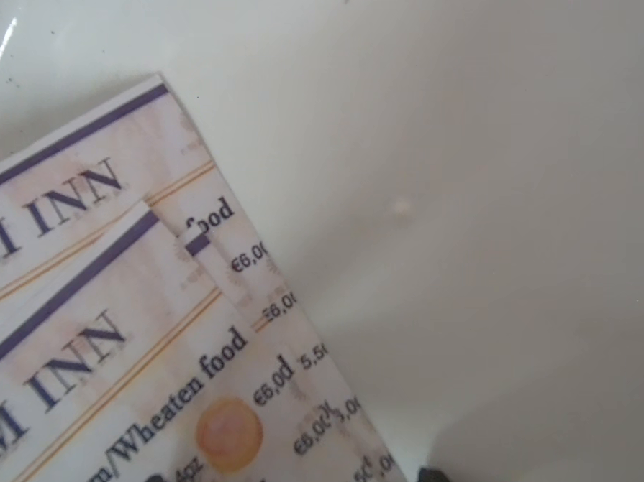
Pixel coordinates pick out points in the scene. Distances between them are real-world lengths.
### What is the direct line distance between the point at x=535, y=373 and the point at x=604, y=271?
From the point at x=535, y=373 to the point at x=604, y=271 it is 2.1cm.

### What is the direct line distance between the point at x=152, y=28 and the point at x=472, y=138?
From the point at x=152, y=28 to the point at x=472, y=138 it is 8.1cm.

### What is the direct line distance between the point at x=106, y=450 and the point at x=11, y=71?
From the point at x=106, y=450 to the point at x=11, y=71 it is 9.9cm.

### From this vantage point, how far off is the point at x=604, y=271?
Measured from the camera, the point at x=604, y=271 is 8.2cm away.

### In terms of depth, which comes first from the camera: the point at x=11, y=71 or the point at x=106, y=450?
In the comparison between the point at x=11, y=71 and the point at x=106, y=450, the closer to the camera is the point at x=106, y=450.

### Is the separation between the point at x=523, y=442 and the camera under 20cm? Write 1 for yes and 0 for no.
1

